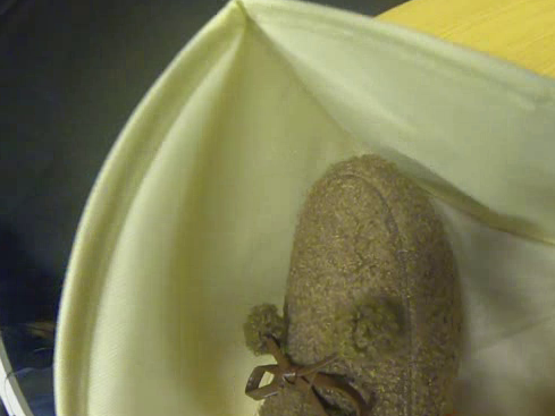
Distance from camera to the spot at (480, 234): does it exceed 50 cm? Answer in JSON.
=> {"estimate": false}
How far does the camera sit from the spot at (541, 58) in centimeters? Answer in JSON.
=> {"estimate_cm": 23.6}
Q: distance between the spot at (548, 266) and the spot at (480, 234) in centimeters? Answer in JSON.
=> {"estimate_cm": 4.9}
